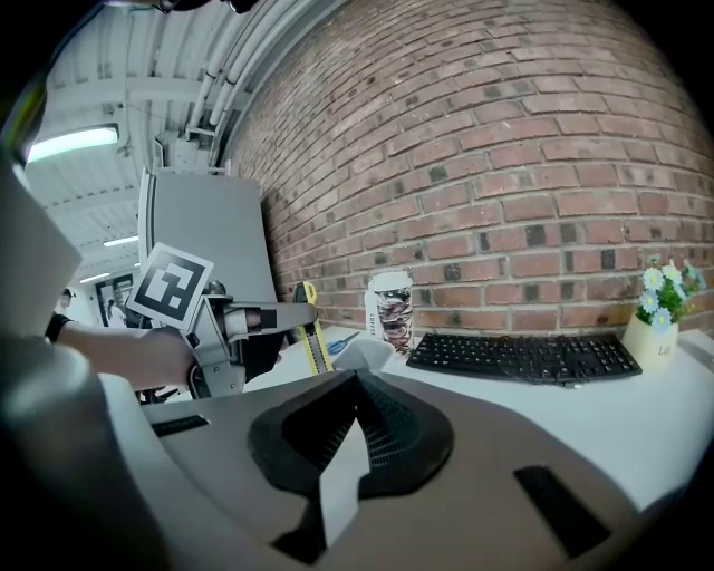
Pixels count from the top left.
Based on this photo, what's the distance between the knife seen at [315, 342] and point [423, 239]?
about 33.3 centimetres

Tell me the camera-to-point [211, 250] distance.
about 54.6 centimetres

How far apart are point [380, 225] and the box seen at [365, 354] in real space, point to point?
about 33.0 centimetres

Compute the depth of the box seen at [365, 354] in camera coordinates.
about 28.9 centimetres

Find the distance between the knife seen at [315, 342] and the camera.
about 21.2 centimetres

